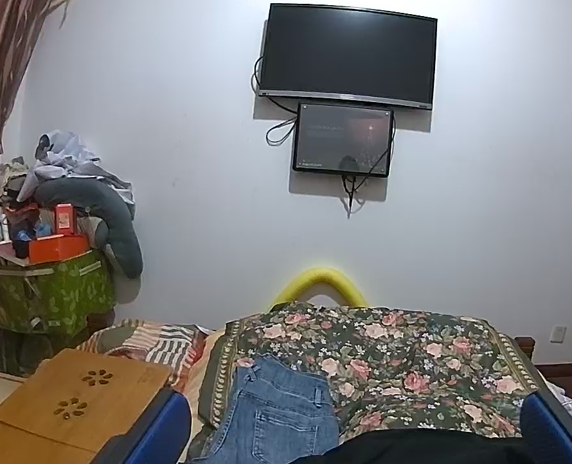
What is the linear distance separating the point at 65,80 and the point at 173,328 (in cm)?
148.3

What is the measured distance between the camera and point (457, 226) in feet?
5.48

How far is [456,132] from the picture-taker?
161.4 cm

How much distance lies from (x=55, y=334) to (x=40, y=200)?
59.2cm

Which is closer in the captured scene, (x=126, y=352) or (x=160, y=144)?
(x=126, y=352)

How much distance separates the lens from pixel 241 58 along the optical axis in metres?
1.66

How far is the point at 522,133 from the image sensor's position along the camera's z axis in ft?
5.18

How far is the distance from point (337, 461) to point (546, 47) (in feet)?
6.65

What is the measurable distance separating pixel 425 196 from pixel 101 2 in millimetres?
1939

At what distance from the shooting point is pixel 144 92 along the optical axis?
1.71 metres

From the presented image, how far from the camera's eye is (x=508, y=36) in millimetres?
1522

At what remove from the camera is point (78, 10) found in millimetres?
1688

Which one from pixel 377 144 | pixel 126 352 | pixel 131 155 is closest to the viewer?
pixel 126 352

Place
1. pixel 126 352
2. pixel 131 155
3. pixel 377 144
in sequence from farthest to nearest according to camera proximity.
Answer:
pixel 131 155
pixel 377 144
pixel 126 352

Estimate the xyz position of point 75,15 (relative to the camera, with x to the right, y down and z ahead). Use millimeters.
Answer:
(-1186, -1194, 1691)

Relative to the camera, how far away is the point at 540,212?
5.312 ft

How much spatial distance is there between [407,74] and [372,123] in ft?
0.89

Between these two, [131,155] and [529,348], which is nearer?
[529,348]

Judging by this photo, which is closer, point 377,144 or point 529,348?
point 529,348

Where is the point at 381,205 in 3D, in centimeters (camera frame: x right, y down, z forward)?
(41.2, -12.2, 168.9)

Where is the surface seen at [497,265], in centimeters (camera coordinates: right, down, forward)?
(99.4, 14.1, 167.4)

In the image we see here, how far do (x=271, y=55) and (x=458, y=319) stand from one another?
4.235 ft

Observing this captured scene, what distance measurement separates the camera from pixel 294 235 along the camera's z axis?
1.74 metres
